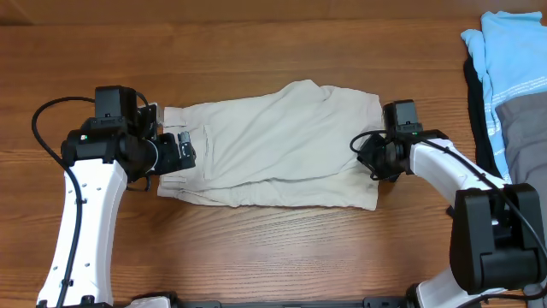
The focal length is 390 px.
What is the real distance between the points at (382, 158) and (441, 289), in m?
0.281
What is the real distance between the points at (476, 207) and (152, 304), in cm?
49.5
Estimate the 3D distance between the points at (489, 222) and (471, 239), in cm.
2.9
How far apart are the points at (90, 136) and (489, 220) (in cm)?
50.5
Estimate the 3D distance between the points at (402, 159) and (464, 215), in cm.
22.6
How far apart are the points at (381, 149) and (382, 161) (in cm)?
2.5
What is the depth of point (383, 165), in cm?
80.6
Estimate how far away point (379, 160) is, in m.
0.808
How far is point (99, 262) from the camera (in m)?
0.427
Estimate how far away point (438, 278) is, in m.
0.606
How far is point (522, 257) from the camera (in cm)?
45.9
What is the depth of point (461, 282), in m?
0.490
